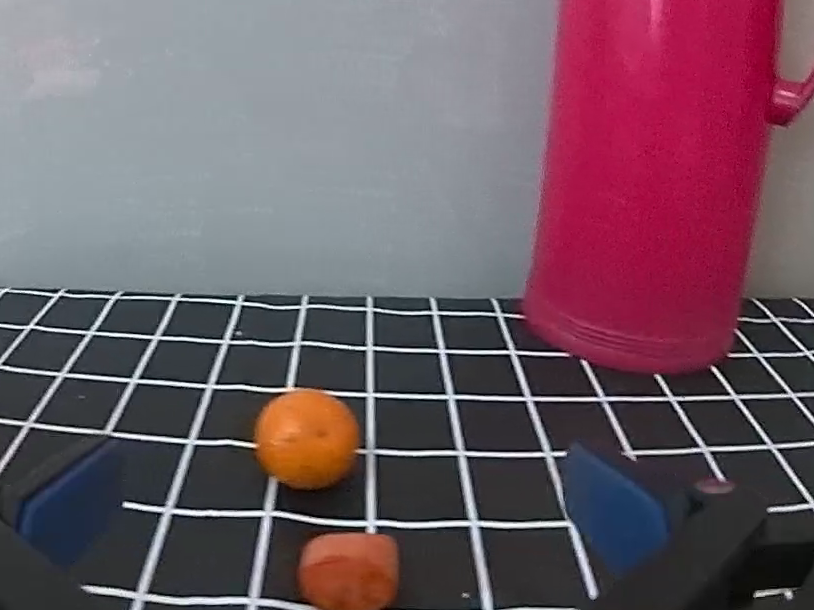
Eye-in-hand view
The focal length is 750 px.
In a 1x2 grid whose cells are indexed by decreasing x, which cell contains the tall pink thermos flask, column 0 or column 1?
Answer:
Column 0.
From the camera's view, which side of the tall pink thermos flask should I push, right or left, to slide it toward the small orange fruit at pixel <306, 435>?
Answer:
Right.
